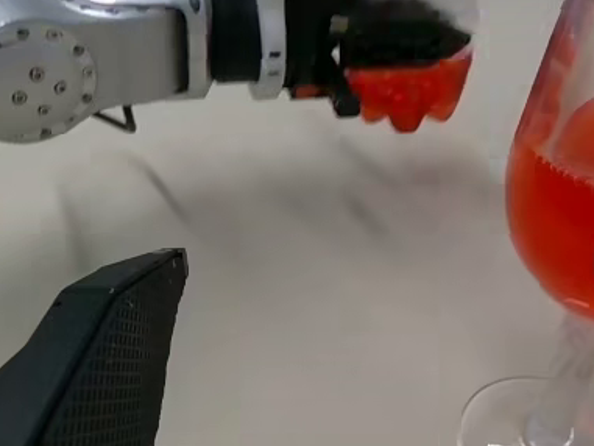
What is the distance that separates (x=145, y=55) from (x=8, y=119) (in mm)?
65

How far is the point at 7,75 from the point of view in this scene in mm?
255

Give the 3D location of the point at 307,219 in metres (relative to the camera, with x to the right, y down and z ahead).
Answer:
(0.007, -0.003, 0.361)

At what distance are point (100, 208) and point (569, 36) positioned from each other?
29.2 centimetres

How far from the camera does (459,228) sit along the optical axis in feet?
1.144

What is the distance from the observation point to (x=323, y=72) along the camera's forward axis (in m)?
0.313

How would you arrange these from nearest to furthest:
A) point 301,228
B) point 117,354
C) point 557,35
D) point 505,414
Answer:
point 117,354
point 557,35
point 505,414
point 301,228

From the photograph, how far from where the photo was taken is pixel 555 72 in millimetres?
159

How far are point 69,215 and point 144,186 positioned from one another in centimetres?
4.8

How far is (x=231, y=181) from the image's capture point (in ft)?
1.295

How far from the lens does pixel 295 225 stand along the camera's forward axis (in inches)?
14.08

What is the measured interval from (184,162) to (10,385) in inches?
13.95

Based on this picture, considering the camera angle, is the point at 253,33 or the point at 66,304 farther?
the point at 253,33

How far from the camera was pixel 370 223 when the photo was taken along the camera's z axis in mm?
355

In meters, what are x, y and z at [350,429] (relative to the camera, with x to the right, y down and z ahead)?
(0.022, 0.084, 0.250)

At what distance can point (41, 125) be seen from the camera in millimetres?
278

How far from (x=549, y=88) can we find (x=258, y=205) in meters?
0.234

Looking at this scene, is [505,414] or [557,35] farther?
[505,414]

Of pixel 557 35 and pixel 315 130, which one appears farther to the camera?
pixel 315 130

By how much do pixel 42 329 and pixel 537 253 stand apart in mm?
141

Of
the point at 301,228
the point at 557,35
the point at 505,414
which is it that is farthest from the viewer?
the point at 301,228

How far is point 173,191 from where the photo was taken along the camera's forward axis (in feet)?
1.273

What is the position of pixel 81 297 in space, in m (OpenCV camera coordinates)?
(-0.026, 0.009, 0.076)
